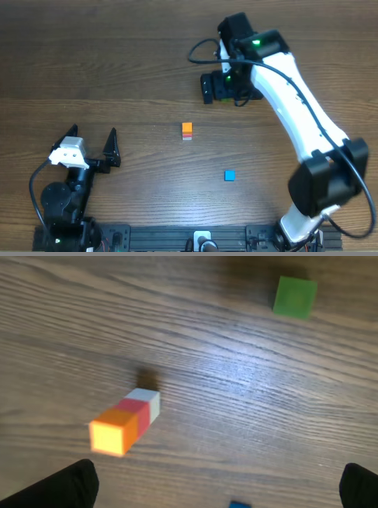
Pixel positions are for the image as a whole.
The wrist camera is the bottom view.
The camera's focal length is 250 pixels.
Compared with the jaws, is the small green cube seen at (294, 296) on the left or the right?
right

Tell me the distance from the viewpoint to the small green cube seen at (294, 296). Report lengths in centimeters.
18.9 centimeters

